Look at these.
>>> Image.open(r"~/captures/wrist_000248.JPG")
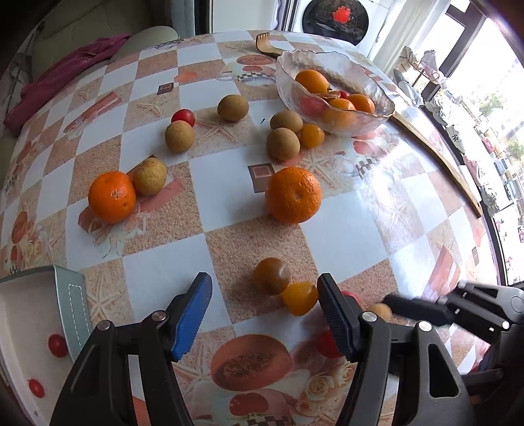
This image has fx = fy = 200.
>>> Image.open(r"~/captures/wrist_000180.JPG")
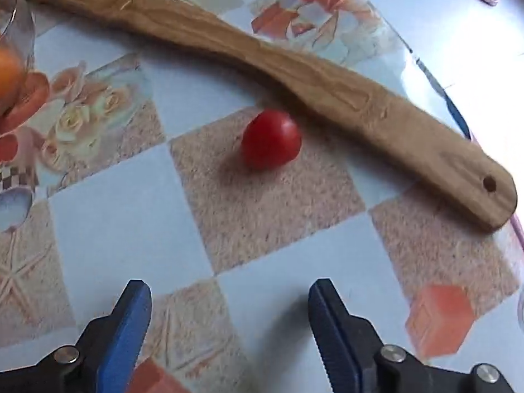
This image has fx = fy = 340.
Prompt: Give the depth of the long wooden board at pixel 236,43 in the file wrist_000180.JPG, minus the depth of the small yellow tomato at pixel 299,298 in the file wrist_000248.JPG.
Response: 3.7 centimetres

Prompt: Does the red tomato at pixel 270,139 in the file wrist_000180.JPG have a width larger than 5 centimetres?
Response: no

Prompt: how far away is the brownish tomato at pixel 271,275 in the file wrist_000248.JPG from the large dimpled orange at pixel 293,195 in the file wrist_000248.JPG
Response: around 4.8 centimetres

